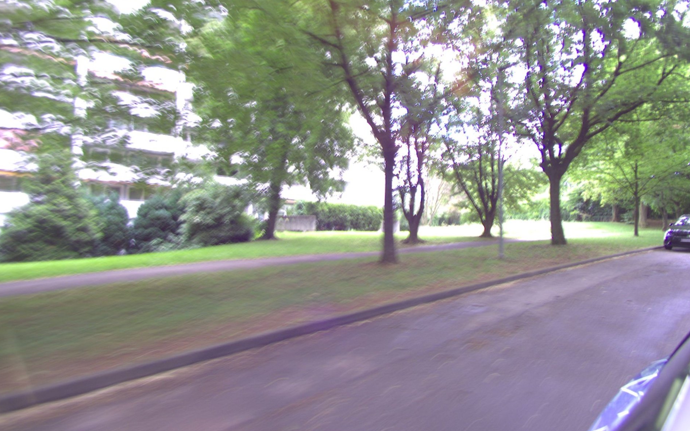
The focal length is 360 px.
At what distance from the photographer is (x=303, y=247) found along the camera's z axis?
16.7 meters

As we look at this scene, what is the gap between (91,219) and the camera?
59.7 ft

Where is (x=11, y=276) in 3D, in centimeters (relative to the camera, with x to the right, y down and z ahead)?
(-885, 155, 957)

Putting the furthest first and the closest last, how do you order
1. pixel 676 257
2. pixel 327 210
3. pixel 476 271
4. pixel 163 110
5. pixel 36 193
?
1. pixel 327 210
2. pixel 36 193
3. pixel 676 257
4. pixel 476 271
5. pixel 163 110

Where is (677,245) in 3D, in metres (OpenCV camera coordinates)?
(13.89, 1.21, 15.26)

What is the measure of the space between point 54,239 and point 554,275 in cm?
1939

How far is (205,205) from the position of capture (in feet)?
66.5

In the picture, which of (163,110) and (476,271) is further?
(476,271)

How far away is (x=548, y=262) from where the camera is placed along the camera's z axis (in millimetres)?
10383

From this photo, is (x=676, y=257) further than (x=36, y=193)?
No

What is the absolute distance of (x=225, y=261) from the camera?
12092 mm

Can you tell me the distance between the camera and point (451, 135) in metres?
26.8

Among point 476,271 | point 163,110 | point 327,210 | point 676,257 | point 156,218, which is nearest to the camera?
point 163,110

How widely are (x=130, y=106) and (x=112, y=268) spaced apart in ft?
22.1

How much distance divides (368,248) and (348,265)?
8.11 m

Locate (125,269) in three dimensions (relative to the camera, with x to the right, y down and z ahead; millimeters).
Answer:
(-6529, 1533, 10736)

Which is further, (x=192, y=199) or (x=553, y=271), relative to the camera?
(x=192, y=199)

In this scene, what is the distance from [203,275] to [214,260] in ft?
10.8

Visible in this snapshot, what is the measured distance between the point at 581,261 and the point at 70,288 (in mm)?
12904

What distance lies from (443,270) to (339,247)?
9.05 m

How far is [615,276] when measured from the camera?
8.42 meters

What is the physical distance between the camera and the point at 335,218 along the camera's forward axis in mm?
32132

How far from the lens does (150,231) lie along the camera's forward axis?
792 inches
